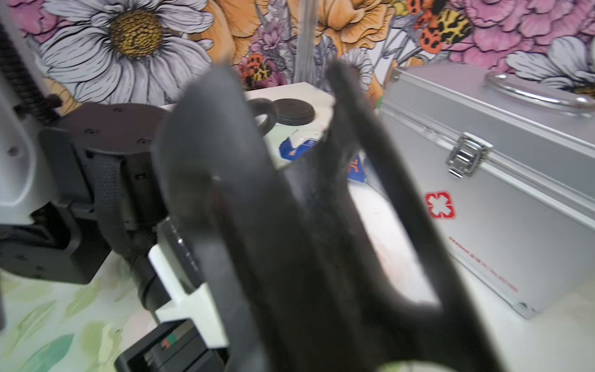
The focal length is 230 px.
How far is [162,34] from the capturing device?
509 mm

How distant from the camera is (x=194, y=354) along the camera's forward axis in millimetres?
120

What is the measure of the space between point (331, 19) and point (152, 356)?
28.75 inches

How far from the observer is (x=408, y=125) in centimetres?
28.6

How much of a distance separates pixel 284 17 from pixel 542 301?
0.747m

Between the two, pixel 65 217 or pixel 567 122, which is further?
pixel 567 122

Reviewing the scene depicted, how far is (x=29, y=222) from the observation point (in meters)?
0.144

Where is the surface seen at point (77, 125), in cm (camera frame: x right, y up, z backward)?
(-12.9, 3.3, -13.5)

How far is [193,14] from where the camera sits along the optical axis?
524mm

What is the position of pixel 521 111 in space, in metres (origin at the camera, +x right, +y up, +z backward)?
(0.205, 0.064, -0.215)

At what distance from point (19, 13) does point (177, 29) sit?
0.244 meters

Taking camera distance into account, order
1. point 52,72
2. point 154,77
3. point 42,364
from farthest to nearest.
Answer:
point 154,77 > point 52,72 > point 42,364

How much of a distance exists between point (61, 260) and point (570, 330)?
0.464 meters

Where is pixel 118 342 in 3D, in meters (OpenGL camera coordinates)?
(-0.151, -0.122, -0.192)

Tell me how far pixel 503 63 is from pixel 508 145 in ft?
0.916

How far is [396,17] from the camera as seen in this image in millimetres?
497

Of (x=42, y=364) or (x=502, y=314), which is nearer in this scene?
(x=42, y=364)

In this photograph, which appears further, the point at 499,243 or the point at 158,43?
the point at 158,43

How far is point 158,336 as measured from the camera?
123mm

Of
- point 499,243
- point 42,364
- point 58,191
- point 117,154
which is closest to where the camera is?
point 117,154

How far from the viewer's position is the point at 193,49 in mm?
559

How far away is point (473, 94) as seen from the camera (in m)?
0.242

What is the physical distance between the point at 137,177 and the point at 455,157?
285 mm
